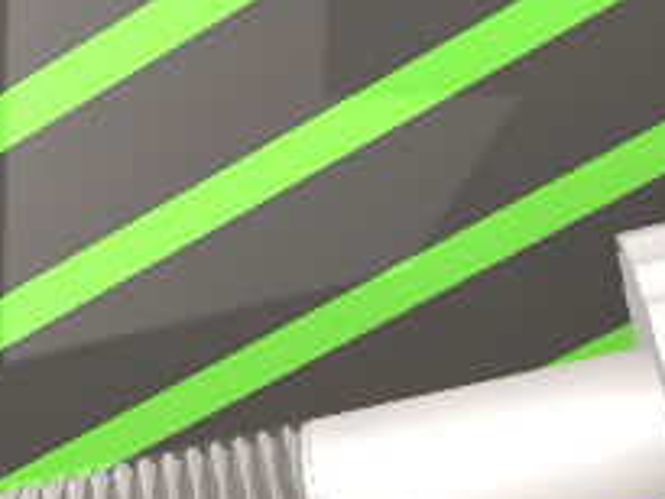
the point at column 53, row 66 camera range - 125 millimeters
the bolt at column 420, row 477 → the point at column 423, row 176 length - 24 millimeters
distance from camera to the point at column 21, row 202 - 130 millimeters
